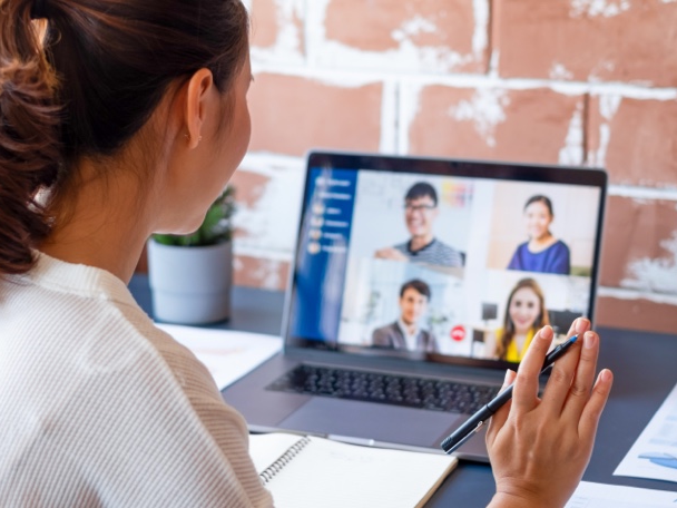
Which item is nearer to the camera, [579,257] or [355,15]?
[579,257]

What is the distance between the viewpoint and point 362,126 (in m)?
1.62

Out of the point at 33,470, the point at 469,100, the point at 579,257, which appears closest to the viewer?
the point at 33,470

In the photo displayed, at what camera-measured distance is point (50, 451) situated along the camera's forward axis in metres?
0.75

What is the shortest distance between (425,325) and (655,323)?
376 millimetres

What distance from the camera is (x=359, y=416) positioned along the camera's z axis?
1.18m

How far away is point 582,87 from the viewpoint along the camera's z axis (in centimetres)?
150

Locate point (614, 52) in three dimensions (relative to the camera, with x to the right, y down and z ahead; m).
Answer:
(0.36, -0.26, 1.47)

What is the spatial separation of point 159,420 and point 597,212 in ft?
2.41

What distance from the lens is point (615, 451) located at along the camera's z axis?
3.58 feet

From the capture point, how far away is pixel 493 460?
0.93 m

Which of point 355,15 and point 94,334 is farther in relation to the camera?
point 355,15

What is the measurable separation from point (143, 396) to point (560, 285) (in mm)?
694

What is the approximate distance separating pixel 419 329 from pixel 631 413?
276 millimetres

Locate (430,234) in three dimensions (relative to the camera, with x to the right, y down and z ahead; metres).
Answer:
(0.11, -0.02, 1.37)

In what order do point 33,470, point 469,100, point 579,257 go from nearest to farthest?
point 33,470 < point 579,257 < point 469,100

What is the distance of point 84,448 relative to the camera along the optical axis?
745 mm

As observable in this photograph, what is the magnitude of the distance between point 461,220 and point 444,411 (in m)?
0.27

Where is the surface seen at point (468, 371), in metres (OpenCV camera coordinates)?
(0.15, 0.14, 1.31)

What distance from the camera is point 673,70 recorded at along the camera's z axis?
56.9 inches

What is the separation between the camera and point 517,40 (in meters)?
1.51

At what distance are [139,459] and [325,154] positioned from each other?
73 cm

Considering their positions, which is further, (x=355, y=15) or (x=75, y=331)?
(x=355, y=15)
